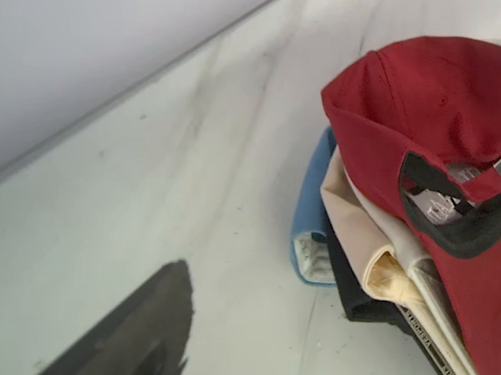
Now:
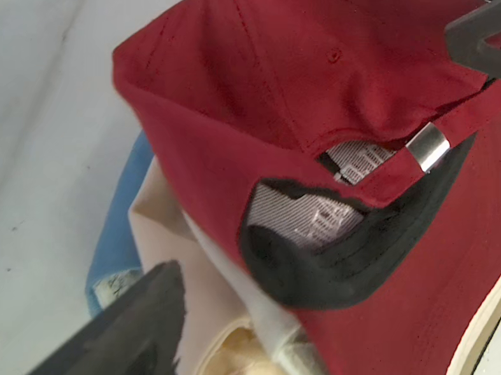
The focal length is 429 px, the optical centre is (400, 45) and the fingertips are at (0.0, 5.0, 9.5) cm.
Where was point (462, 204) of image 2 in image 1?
out of view
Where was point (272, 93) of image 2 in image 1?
[402, 124]
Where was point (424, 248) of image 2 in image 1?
out of view
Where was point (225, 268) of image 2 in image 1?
[378, 217]
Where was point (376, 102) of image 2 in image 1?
[472, 135]
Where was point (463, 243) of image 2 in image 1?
out of view
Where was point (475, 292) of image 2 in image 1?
out of view
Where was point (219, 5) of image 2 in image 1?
[373, 65]
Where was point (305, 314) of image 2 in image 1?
[427, 245]
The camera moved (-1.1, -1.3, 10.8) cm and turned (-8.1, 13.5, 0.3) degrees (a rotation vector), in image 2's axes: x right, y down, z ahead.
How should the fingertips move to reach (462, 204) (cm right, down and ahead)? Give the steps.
Match in image 1: out of view, so can't triangulate
Estimated depth ≈ 24.7 cm
Right of the camera ≈ 3.6 cm
Down from the camera ≈ 8.6 cm
From the fingertips = (right, down, depth) - fingertips = (3.6, 8.6, 24.7) - (0.0, 5.0, 9.5) = (3.6, 3.6, 15.2) cm
Between the fingers? no
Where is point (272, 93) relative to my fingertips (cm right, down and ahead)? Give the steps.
Match in image 1: (402, 124)
Lens distortion: small, but non-square pixels can throw off triangulation
Estimated depth ≈ 21.4 cm
Right of the camera ≈ -6.4 cm
Down from the camera ≈ 2.2 cm
From the fingertips = (right, down, depth) - fingertips = (-6.4, 2.2, 21.4) - (0.0, 5.0, 9.5) = (-6.4, -2.8, 11.9) cm
Between the fingers? no
